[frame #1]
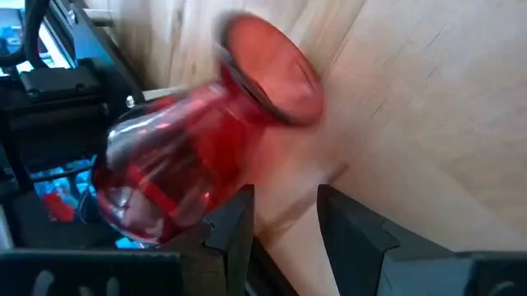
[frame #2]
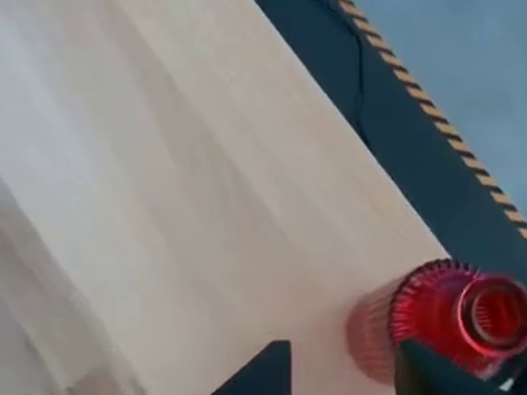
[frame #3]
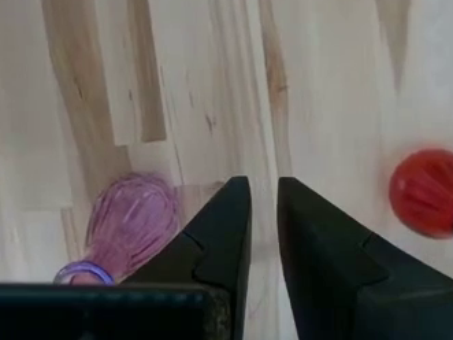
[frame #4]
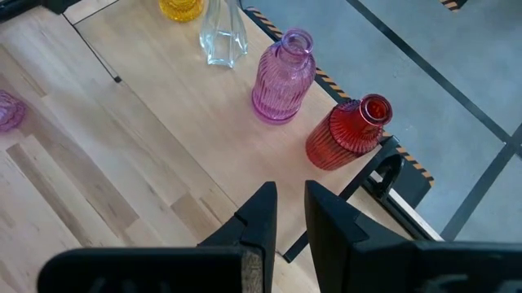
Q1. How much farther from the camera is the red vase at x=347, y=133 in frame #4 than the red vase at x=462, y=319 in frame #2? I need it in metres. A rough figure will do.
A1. 0.07 metres.

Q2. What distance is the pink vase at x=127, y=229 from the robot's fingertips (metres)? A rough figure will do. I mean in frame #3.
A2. 0.28 metres.

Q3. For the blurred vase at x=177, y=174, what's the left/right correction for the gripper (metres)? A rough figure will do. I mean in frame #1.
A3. 0.05 metres left.

